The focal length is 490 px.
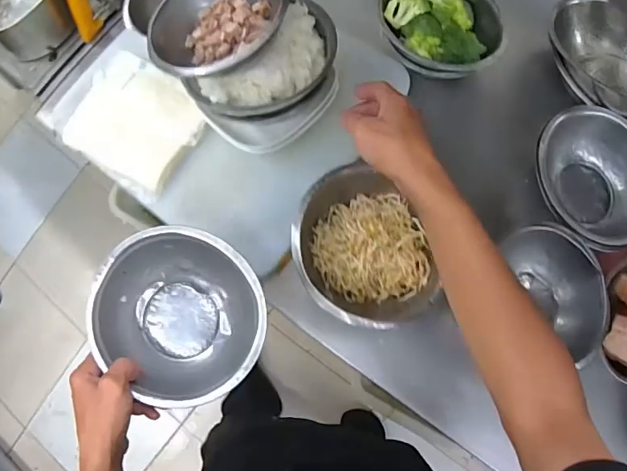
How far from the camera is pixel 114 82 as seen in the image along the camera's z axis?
1.967ft

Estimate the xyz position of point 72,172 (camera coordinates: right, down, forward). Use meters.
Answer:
(-0.807, -0.217, 1.509)

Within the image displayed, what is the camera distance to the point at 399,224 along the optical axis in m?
0.54

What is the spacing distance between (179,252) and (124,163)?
0.16 metres

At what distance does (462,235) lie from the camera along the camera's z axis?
1.217 ft

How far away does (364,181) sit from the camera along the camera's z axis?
565 mm

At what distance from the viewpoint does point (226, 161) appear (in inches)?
23.01

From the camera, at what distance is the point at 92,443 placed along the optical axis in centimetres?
37.4

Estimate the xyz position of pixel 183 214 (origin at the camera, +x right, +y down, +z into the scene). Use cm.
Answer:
(-15.1, -2.5, 56.3)

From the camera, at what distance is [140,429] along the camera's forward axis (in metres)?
1.27

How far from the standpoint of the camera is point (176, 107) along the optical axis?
0.59 meters

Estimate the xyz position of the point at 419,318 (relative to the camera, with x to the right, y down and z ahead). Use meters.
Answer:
(0.121, 0.092, 0.542)

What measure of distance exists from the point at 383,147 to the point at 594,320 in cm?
28.5

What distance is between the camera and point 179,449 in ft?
4.07
